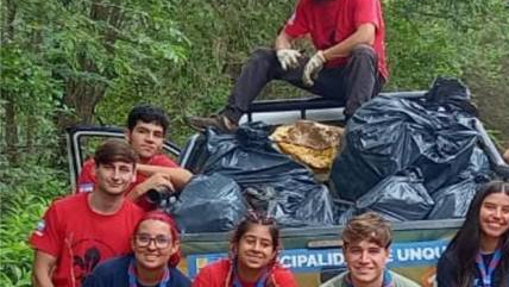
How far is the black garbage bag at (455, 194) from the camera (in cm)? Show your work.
Endpoints: (432, 206), (492, 179)
Real span ≈ 31.9 cm
Span in the image = √((492 - 432)² + (206 - 179)²) = 66 px
Focal length ≈ 1020 px
Distance = focal length × real span / span in the image = 1020 × 31.9 / 66 = 493.0 cm
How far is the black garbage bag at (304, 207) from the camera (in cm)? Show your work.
Endpoints: (269, 207), (333, 206)
Real span ≈ 31.6 cm
Span in the image = √((333 - 269)² + (207 - 206)²) = 64 px
Distance = focal length × real span / span in the image = 1020 × 31.6 / 64 = 503.6 cm
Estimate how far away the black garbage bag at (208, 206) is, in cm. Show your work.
Endpoints: (169, 209), (247, 209)
Real span ≈ 36.6 cm
Span in the image = 247 - 169 = 78 px
Distance = focal length × real span / span in the image = 1020 × 36.6 / 78 = 478.6 cm
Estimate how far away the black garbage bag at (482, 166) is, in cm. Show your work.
Endpoints: (475, 146), (487, 180)
Real span ≈ 19.6 cm
Span in the image = √((487 - 475)² + (180 - 146)²) = 36 px
Distance = focal length × real span / span in the image = 1020 × 19.6 / 36 = 555.3 cm
